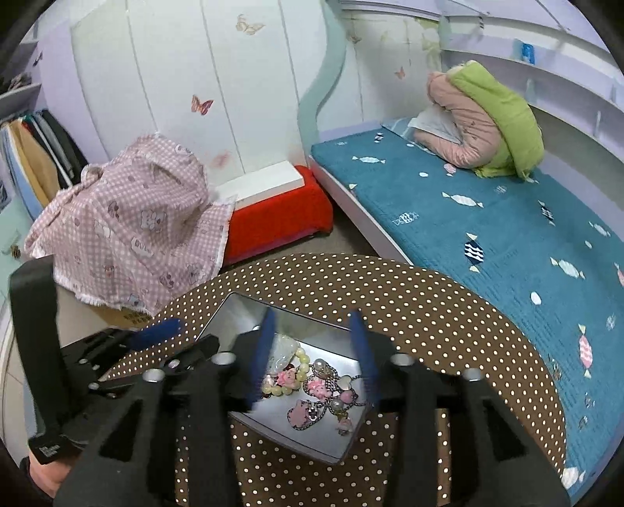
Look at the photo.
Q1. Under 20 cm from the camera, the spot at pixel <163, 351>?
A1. nope

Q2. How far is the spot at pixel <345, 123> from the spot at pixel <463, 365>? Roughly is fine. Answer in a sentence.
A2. I get 145 cm.

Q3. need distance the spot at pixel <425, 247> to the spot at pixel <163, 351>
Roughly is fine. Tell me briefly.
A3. About 68 cm, straight-line.

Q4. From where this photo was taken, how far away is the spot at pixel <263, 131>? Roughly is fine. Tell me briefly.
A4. Approximately 121 cm.

